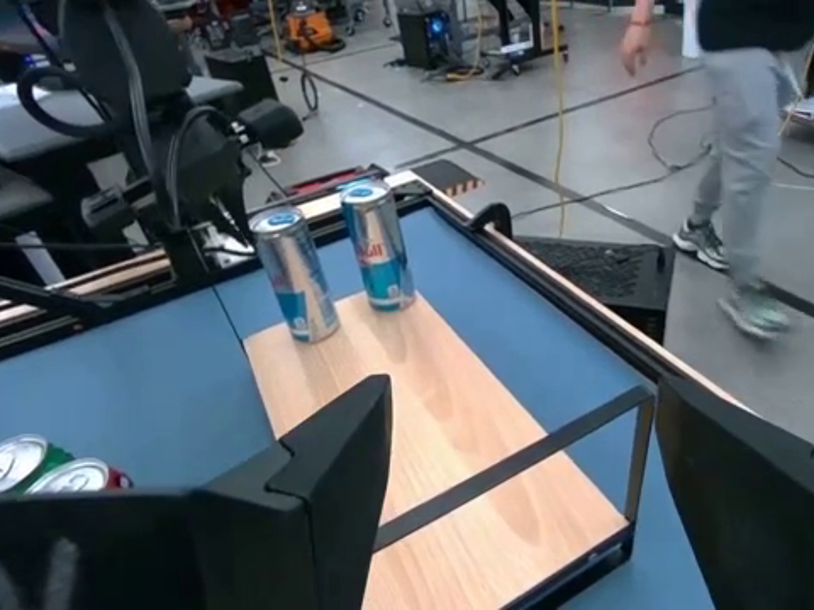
Operator: Is the gripper horizontally offset to the right of the red can near (83, 475)? Reply YES or NO.
Robot: YES
Operator: Quick check: is the hand left or right of the green Sprite can near (12, 465) in the frame?
Robot: right
Operator: Is advancing the gripper 30 cm too little to take its fingertips up to the red can near (83, 475)? Reply YES or NO.
Robot: NO
